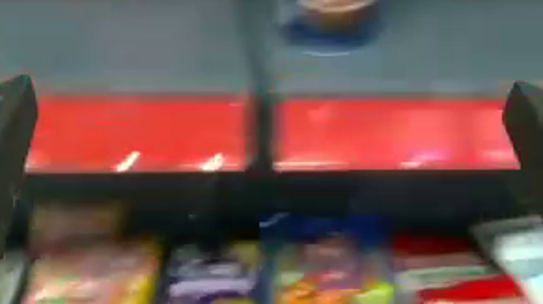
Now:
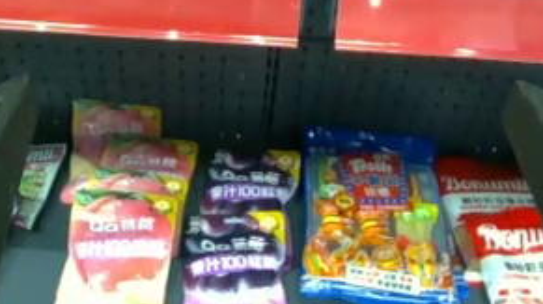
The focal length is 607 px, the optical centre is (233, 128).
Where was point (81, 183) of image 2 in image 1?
[42, 291]
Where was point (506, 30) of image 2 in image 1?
[431, 142]
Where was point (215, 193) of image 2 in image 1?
[176, 290]
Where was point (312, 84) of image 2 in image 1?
[263, 176]
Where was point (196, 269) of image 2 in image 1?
out of view
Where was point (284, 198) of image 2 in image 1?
[244, 290]
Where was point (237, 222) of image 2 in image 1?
out of view
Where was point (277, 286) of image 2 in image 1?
out of view
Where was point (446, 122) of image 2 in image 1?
[393, 201]
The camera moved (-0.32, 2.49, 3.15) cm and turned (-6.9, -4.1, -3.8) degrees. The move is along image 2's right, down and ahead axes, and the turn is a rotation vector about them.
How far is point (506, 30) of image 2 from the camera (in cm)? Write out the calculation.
In image 1: (431, 142)
Lens distortion: small
Without the rotation = (431, 142) rotated by (6.9, 4.1, 3.8) degrees = (482, 83)
Disparity in y = 83 - 30 = 53 px
Pixels from centre = 83 - 128 = -45 px
Depth = (focal length * move down - pixels from centre * move ahead) / disparity = (607 * 2.49 - (-45) * 3.15) / 53 = (1511.43 - (-141.75)) / 53 = 1653.18 / 53 = 31.2 cm
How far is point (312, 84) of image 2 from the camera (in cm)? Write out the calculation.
In image 1: (263, 176)
Lens distortion: small
Without the rotation = (263, 176) rotated by (6.9, 4.1, 3.8) degrees = (306, 106)
Disparity in y = 106 - 84 = 22 px
Pixels from centre = 106 - 128 = -22 px
Depth = (focal length * move down - pixels from centre * move ahead) / disparity = (607 * 2.49 - (-22) * 3.15) / 22 = (1511.43 - (-69.3)) / 22 = 1580.73 / 22 = 71.9 cm
